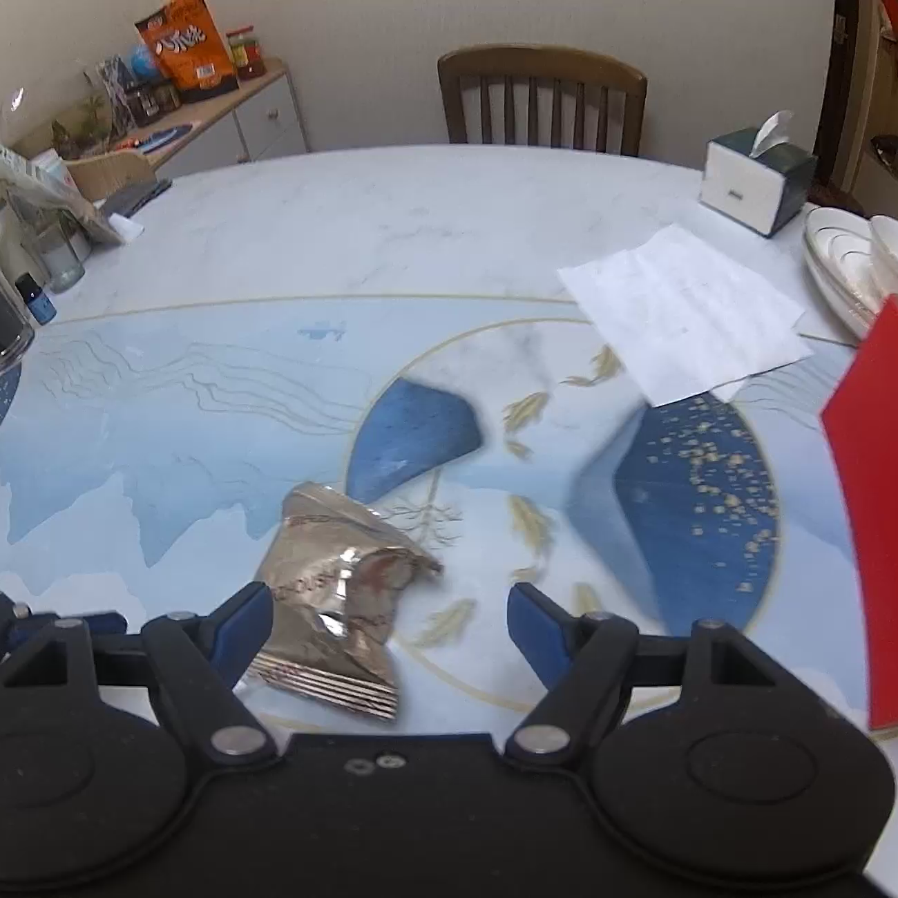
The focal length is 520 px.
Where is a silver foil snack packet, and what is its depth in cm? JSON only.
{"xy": [336, 568], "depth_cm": 20.8}
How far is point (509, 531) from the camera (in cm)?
25.1
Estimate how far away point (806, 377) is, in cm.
27.3
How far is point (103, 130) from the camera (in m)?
0.720
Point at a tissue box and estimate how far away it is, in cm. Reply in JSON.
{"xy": [762, 191], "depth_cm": 33.6}
